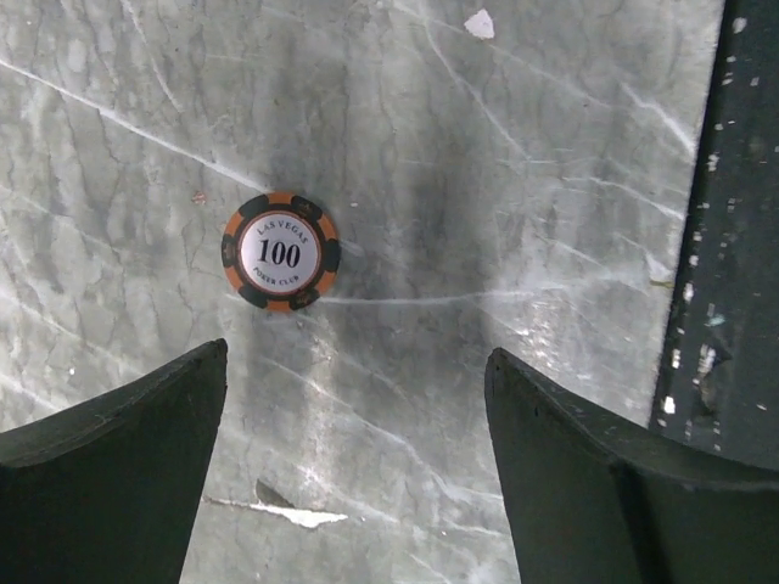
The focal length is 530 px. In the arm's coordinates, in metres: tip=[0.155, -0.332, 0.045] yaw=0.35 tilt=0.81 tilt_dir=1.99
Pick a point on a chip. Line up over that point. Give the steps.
Chip: pixel (279, 248)
Going straight down, the gripper lands at: (365, 338)
Offset right in the image ~ -0.028 m
Offset up in the image ~ 0.031 m
Image right, in the arm's axes = (cos(yaw), sin(yaw)) = (cos(0.35), sin(0.35)) = (0.939, 0.343)
Image up, in the arm's axes = (-sin(yaw), cos(yaw)) = (-0.343, 0.939)
Move = offset right * image right + offset up * image up = -0.028 * (0.939, 0.343) + 0.031 * (-0.343, 0.939) = (-0.037, 0.020) m
Target = tip + move = (0.155, -0.332) + (-0.037, 0.020) = (0.118, -0.312) m
Length of the move = sqrt((-0.037)**2 + 0.020**2) = 0.042 m
Lined up to begin with (within 0.02 m)? 0.042 >= 0.02, so no
